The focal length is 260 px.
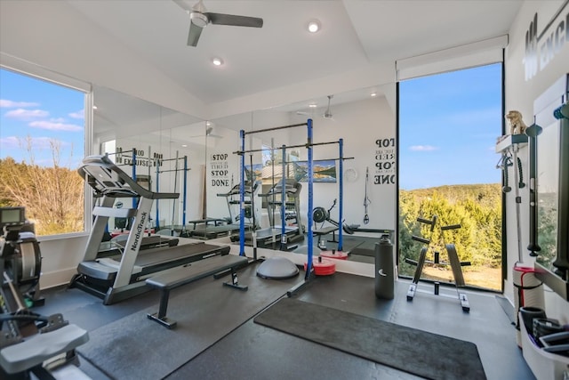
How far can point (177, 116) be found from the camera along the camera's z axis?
5547 mm

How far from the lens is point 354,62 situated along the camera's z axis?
4.13 m

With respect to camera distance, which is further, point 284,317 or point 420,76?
point 420,76

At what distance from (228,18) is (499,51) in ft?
11.2

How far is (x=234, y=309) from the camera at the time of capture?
2820mm

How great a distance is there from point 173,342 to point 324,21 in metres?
4.15

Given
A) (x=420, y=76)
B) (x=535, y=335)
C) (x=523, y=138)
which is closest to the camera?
(x=535, y=335)

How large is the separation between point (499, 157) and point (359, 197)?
203 cm

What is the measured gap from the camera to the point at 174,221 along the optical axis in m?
6.05

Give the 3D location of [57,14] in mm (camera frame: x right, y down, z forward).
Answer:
(-3135, -2417, 3547)

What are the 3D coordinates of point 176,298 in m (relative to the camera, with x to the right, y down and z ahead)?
(-1.32, 1.33, 3.15)

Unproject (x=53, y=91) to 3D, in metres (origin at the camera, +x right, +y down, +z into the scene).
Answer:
(-3.29, -1.41, 3.66)

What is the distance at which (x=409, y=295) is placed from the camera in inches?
122

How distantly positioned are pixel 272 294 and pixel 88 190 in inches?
128

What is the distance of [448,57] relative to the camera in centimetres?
350

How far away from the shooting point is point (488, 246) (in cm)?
348

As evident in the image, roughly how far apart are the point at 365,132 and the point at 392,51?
1.30 metres

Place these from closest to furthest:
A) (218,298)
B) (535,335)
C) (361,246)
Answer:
(535,335) → (218,298) → (361,246)

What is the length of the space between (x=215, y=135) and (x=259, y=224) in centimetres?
231

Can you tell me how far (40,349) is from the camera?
136 cm

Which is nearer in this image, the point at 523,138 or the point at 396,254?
the point at 523,138

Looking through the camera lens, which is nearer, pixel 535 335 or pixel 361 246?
pixel 535 335

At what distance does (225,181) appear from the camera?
5961 mm
